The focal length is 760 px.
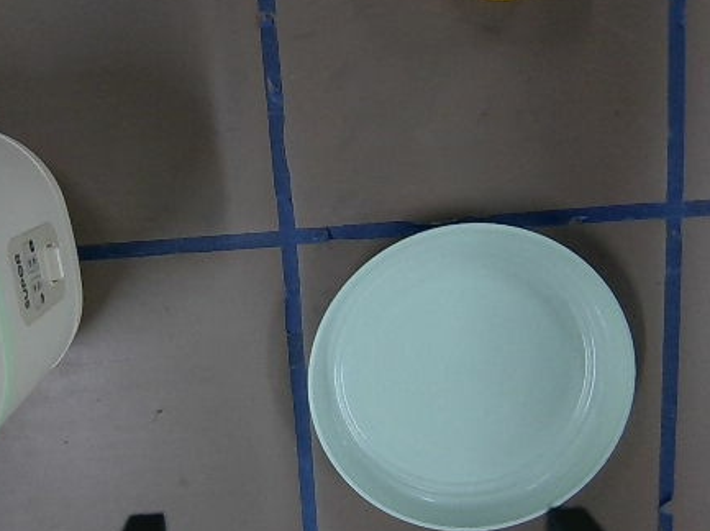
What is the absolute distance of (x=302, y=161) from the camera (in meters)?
0.465

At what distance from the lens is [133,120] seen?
1.494 ft

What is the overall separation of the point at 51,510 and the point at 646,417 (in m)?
0.404

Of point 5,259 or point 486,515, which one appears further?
point 486,515

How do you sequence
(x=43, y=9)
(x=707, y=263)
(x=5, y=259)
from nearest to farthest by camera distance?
(x=5, y=259)
(x=43, y=9)
(x=707, y=263)

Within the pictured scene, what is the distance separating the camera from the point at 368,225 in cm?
47.6

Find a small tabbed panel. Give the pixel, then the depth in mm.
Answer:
(38, 271), 365 mm

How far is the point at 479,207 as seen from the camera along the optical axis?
1.562 ft

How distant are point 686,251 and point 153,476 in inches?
14.73

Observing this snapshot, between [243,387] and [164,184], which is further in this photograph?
[243,387]

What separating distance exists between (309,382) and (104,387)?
13.9 centimetres

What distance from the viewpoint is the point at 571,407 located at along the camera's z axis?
0.499m

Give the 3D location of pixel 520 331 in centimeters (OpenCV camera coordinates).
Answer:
(10.4, 4.2, 48.7)

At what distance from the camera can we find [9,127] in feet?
1.486

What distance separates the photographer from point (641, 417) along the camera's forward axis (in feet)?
1.672

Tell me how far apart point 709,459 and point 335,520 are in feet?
0.824

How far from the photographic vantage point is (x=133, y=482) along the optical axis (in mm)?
505

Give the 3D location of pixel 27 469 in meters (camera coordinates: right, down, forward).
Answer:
(-0.222, 0.139, 0.501)
